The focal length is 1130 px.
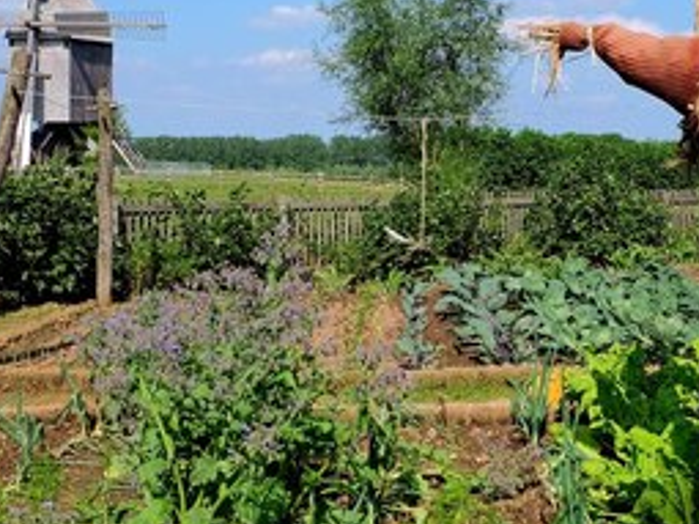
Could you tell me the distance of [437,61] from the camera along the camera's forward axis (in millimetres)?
33200

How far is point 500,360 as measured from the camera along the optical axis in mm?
8022

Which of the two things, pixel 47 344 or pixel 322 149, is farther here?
pixel 322 149

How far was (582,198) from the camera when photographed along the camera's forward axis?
14.3m

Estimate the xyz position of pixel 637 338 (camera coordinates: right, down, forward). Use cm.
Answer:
(189, 50, 735)

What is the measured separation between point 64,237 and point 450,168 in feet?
16.0

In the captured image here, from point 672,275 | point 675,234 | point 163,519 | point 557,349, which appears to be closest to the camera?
point 163,519

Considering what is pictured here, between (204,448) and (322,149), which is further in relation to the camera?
(322,149)

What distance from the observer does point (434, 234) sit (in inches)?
531

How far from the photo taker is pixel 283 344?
14.4 ft

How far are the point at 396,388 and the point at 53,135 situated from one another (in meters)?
31.0

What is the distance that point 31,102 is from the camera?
99.5ft

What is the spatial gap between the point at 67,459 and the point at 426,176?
334 inches

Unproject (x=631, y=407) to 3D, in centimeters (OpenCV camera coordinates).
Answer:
(115, 59, 458)

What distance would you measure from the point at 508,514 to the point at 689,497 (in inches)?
40.8

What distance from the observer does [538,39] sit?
355 centimetres

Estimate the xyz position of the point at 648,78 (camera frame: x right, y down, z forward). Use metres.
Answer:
(0.92, -0.56, 3.39)

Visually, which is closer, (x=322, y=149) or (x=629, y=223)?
(x=629, y=223)

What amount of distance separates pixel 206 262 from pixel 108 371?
7.94m

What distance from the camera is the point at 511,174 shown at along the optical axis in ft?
88.8

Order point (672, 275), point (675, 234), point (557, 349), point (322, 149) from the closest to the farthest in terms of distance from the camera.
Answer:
point (557, 349)
point (672, 275)
point (675, 234)
point (322, 149)

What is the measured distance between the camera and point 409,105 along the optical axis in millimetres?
32969

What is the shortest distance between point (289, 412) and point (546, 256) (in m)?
10.3
